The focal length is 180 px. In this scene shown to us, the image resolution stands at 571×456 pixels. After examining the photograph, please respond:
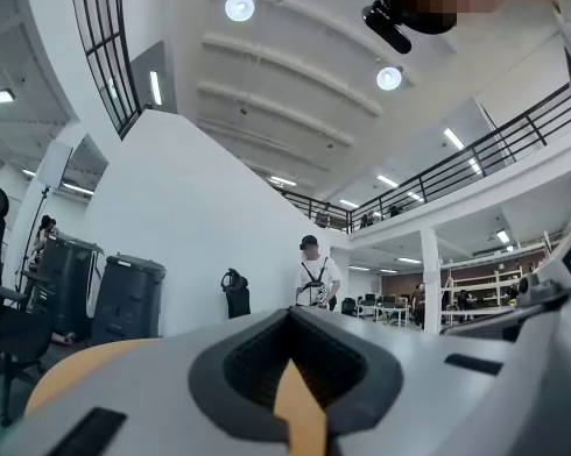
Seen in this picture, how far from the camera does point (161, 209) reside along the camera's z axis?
2295 mm

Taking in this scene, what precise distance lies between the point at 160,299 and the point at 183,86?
5.303m

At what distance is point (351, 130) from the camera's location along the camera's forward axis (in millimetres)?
5843

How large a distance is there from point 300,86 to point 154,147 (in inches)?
178.58

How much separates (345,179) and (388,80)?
4.323 m

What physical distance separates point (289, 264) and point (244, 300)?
38.18 inches

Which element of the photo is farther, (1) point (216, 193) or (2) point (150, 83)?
(2) point (150, 83)

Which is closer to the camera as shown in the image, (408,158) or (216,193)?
(216,193)

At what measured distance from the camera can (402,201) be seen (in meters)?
5.420

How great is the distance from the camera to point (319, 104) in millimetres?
5011

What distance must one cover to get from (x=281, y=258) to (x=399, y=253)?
5.135m

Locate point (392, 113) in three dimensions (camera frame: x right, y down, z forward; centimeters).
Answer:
(347.3, -372.2, 457.1)

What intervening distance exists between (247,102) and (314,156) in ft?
11.437

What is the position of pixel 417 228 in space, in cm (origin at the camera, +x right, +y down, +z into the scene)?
(302.4, 3.7, 348.4)

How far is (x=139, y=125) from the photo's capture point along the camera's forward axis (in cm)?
241.9

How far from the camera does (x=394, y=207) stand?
5.339 metres

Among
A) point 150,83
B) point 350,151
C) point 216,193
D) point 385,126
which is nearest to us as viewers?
point 216,193

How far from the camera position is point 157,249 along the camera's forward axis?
2.146m

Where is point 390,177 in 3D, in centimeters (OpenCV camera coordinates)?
(458.0, -217.9, 680.2)

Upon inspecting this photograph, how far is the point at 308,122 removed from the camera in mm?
5509

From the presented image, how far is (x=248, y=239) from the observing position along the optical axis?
2.727m

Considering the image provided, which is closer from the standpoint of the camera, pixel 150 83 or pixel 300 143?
pixel 150 83

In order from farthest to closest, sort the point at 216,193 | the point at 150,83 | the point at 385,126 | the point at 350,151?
the point at 350,151 > the point at 385,126 > the point at 150,83 > the point at 216,193
